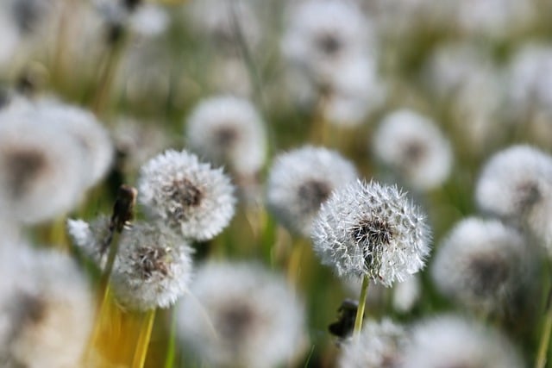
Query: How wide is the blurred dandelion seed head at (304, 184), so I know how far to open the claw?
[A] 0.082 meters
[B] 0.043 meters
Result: [B] 0.043 meters
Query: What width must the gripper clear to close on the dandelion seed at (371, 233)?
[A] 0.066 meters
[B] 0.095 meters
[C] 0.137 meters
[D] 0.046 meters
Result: [D] 0.046 meters
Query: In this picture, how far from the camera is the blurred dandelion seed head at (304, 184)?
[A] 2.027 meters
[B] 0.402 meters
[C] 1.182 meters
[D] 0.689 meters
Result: [D] 0.689 meters
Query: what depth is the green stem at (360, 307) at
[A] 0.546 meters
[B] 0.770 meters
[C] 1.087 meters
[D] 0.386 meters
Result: [A] 0.546 meters
